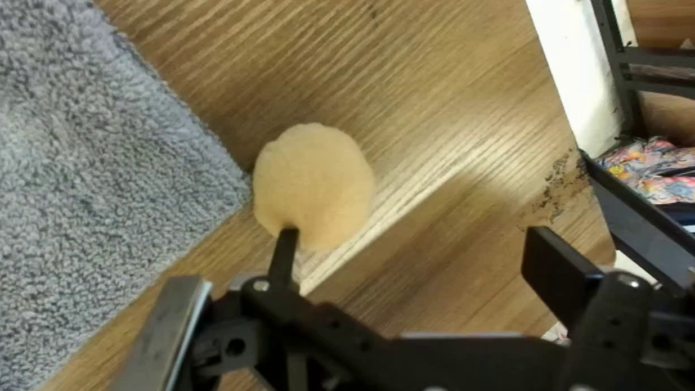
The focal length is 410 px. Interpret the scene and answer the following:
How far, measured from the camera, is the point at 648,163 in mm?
1199

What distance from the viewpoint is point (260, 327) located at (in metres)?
0.108

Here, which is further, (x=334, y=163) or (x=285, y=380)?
(x=334, y=163)

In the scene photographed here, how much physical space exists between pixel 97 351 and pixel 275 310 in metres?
0.128

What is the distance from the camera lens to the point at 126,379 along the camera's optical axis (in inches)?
3.22

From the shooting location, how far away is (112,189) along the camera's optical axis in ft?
0.481

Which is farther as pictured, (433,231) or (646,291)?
(433,231)

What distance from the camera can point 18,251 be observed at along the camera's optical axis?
14.2 centimetres

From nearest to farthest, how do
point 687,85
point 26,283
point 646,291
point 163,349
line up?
point 163,349, point 646,291, point 26,283, point 687,85

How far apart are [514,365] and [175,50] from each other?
14.8 cm

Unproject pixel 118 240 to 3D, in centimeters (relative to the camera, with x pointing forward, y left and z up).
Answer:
(15.3, 8.5, -1.7)

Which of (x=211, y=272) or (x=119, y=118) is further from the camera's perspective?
(x=211, y=272)

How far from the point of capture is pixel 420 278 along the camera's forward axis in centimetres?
23.7

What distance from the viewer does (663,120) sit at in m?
1.201

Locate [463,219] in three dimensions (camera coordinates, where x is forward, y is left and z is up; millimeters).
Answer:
(233, -65, -13)

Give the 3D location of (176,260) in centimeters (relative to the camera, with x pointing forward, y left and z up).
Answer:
(16.9, 7.0, -2.7)

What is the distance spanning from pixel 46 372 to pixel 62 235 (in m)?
0.062

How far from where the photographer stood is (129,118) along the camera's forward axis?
14.2 cm

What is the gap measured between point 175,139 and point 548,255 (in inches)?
5.53

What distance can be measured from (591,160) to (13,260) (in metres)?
0.287

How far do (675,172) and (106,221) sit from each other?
1405mm

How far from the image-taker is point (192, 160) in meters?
0.155

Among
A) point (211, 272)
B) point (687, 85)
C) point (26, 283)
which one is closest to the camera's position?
point (26, 283)
